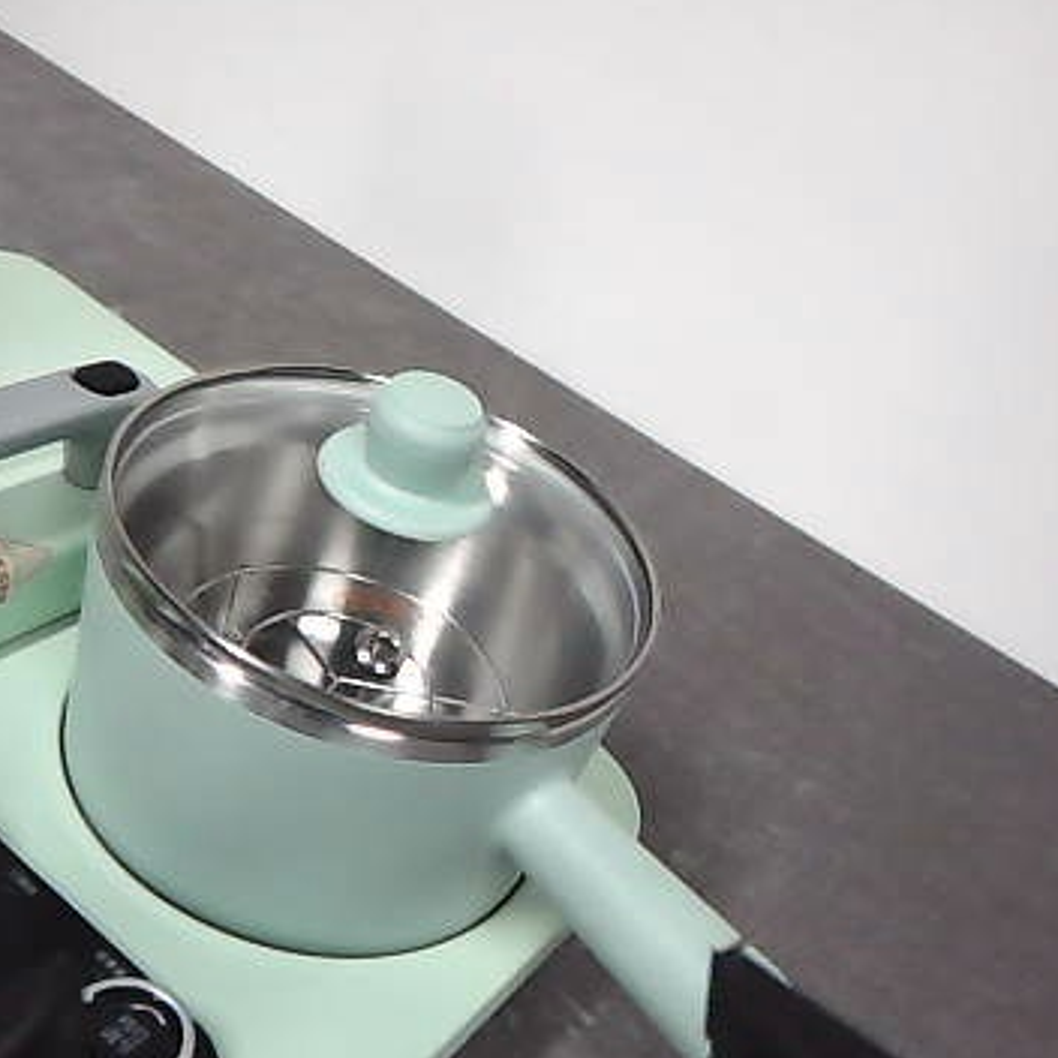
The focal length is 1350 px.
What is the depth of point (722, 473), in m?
0.781
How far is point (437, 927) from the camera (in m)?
0.382
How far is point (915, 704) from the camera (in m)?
0.656
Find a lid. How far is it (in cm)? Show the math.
Location: (347, 545)
Edge pixels: (97, 529), (653, 591)
Size in pixels = sqrt((653 - 97)^2 + (591 - 529)^2) = 559 px
Real size: about 15.8 cm
Distance from the camera = focal length * real size / size in pixels = 1350 * 15.8 / 559 = 38.2 cm
